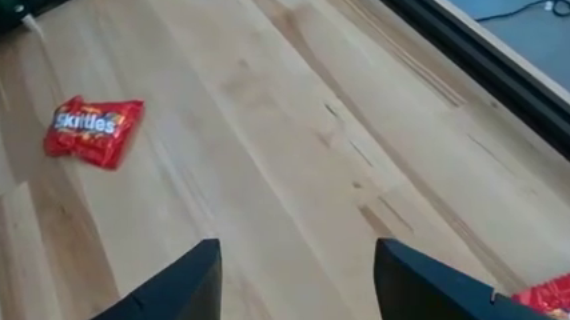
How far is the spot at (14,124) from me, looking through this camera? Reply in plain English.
It's 0.406 m away.
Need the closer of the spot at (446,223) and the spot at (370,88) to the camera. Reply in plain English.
The spot at (446,223) is nearer.
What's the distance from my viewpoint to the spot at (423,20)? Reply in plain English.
The camera is 0.378 m from the spot at (423,20).
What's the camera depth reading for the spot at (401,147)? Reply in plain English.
Roughly 0.333 m from the viewpoint.
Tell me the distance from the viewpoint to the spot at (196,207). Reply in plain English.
It's about 0.330 m away.
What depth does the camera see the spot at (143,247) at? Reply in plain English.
It's 0.318 m away.
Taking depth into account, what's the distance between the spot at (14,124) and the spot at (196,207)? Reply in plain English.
That's roughly 0.220 m.
